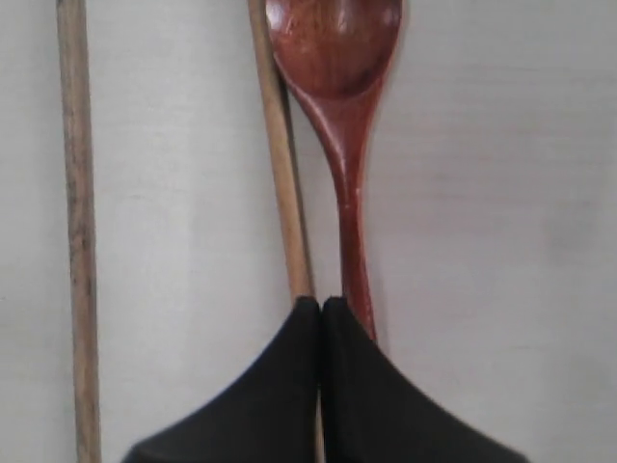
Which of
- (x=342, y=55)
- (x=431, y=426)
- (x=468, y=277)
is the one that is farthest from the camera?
(x=468, y=277)

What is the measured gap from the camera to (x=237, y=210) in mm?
160

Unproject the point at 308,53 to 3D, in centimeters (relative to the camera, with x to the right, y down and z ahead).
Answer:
(0.0, -4.7, 14.2)

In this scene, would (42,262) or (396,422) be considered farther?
(42,262)

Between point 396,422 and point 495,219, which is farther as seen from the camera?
point 495,219

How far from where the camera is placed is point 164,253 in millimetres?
164

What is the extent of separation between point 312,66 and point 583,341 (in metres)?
0.13

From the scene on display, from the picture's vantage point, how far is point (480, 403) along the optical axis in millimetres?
175

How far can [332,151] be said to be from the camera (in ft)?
0.49

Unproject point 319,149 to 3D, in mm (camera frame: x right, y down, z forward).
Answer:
(4, -21, 155)

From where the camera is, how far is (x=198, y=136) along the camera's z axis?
0.15 meters

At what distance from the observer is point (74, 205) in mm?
161

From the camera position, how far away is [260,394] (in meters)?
0.07

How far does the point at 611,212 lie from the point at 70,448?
212 millimetres

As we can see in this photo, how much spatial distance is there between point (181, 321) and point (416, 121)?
4.19 inches

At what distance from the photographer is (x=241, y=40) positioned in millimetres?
149

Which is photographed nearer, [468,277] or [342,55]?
[342,55]

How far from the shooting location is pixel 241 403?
6.9 centimetres

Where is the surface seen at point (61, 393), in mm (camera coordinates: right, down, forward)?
(-91, 67, 177)

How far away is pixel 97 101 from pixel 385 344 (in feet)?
0.42

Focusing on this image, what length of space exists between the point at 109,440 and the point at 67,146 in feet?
0.36

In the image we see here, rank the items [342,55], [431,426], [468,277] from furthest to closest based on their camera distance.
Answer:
1. [468,277]
2. [342,55]
3. [431,426]

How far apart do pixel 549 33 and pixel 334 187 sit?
8.1 centimetres
